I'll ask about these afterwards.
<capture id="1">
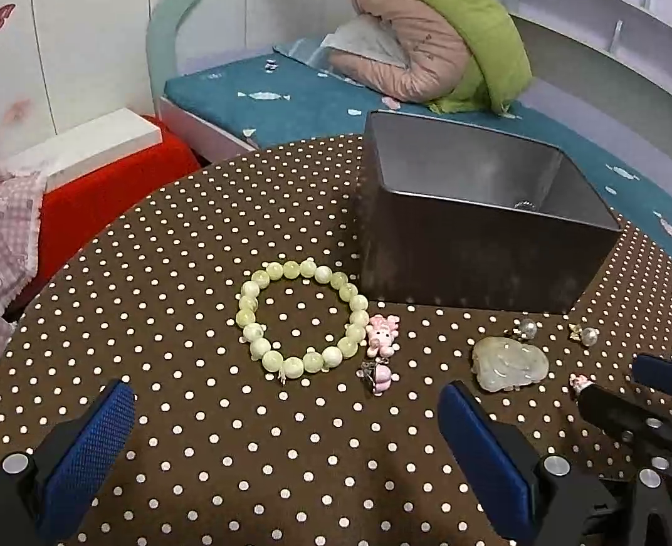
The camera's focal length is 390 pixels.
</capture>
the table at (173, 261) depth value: 0.208 m
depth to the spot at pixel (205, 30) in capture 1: 1.149 m
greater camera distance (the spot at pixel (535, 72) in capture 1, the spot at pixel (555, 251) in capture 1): the spot at pixel (535, 72) in capture 1
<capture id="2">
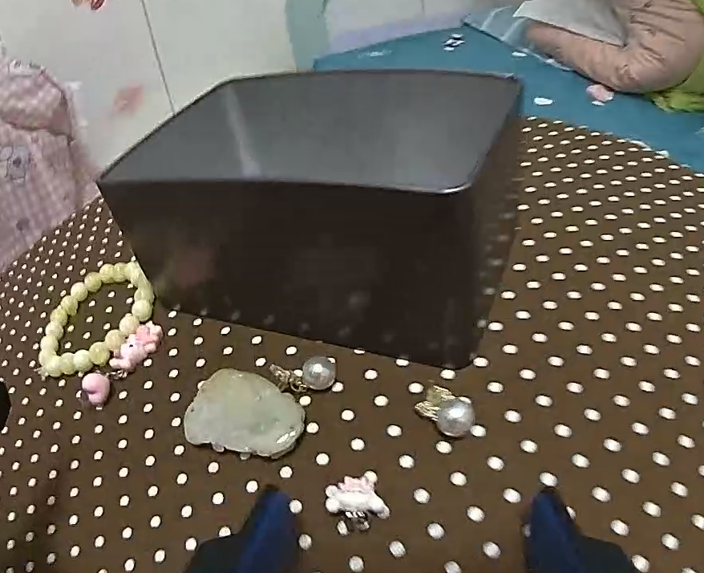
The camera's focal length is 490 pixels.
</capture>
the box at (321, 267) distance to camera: 0.152 m
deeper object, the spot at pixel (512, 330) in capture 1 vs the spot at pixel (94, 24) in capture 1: the spot at pixel (94, 24) in capture 1
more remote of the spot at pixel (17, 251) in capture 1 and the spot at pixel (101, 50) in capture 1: the spot at pixel (101, 50) in capture 1
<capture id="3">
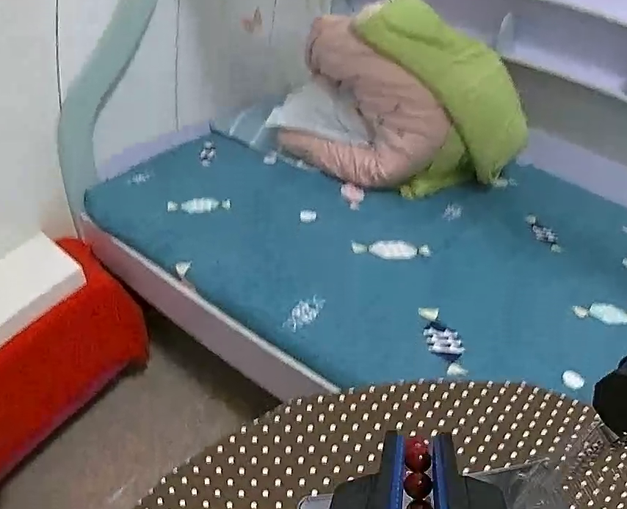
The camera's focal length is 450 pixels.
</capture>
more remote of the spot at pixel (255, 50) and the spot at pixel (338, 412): the spot at pixel (255, 50)
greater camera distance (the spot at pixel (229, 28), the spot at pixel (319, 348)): the spot at pixel (229, 28)
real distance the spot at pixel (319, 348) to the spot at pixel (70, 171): 0.922 m
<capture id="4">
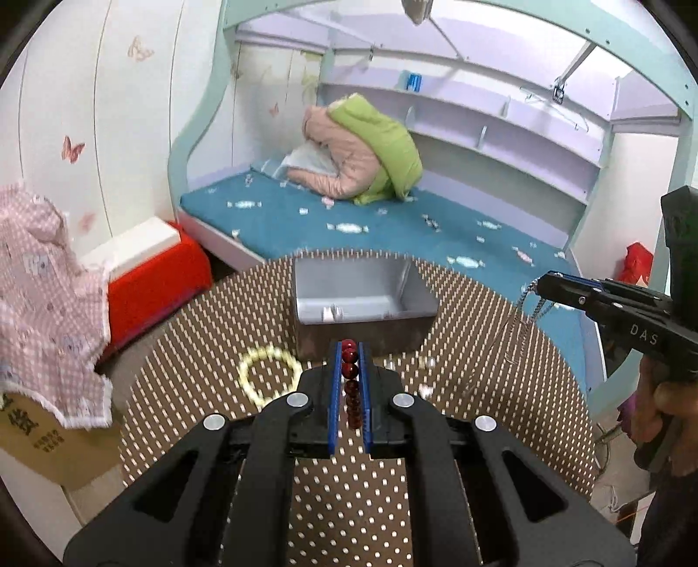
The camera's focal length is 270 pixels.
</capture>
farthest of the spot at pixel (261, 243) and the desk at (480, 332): the spot at pixel (261, 243)
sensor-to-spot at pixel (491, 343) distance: 0.318 m
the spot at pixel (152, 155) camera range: 0.919 m
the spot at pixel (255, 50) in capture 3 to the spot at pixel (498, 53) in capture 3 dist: 0.832 m
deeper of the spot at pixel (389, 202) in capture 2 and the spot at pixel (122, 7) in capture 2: the spot at pixel (122, 7) in capture 2
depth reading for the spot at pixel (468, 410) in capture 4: 0.240 m
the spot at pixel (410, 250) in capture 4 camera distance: 1.025 m
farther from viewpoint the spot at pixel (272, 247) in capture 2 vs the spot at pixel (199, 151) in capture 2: the spot at pixel (199, 151) in capture 2
